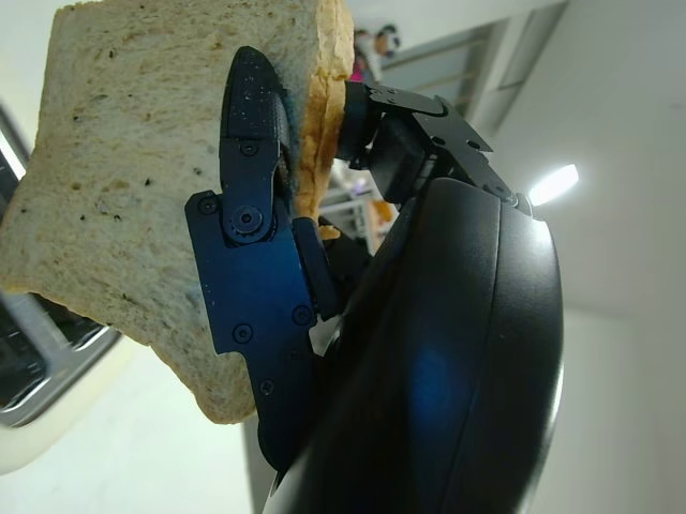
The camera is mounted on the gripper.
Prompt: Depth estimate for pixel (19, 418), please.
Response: The range from the camera to pixel (19, 418) is 0.140 m.

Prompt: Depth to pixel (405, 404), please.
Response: The distance from the camera to pixel (405, 404) comes out to 0.051 m.

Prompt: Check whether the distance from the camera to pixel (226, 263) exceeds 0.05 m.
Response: yes

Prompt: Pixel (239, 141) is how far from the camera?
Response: Seen from the camera, pixel (239, 141) lies at a depth of 0.078 m.

